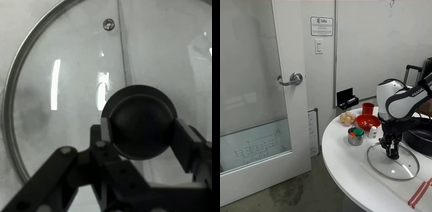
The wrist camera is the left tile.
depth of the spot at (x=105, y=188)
around 0.103 m
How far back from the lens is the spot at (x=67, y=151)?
around 0.115 m
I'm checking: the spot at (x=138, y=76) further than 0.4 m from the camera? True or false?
false
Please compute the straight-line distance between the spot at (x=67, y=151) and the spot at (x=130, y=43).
around 0.128 m
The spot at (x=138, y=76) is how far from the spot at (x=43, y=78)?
around 0.090 m
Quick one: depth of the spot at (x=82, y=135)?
around 0.216 m
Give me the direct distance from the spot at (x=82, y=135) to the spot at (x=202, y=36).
around 0.140 m
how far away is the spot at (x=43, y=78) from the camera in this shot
around 0.215 m
